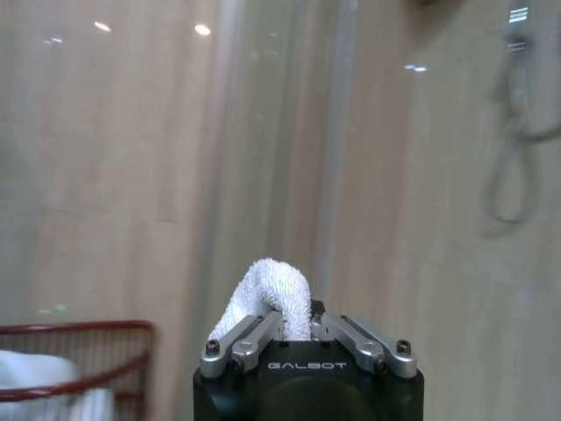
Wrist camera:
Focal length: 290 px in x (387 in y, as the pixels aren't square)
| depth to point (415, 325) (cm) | 87.6 |
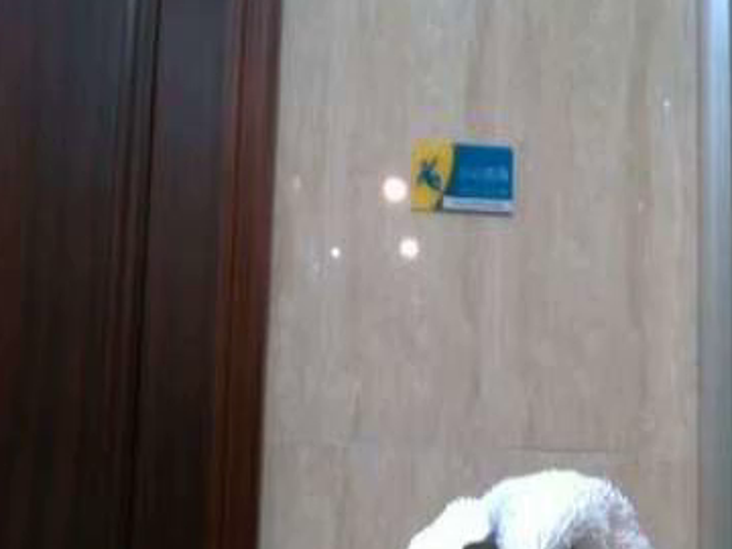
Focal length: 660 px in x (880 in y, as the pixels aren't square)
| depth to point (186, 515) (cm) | 85.0 |
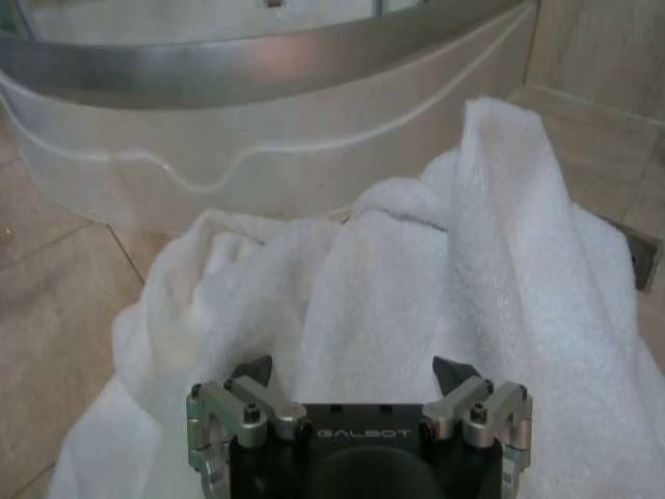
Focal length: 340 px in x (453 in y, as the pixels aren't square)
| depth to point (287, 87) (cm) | 43.3 |
